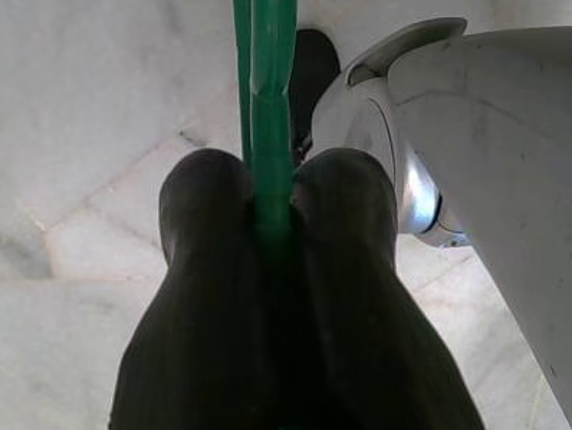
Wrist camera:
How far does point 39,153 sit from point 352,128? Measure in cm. 33.2 cm
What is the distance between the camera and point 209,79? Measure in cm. 56.4 cm
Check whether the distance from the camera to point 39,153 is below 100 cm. yes
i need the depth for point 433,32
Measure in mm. 377 mm
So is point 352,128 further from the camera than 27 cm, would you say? yes
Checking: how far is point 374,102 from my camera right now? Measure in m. 0.400 m
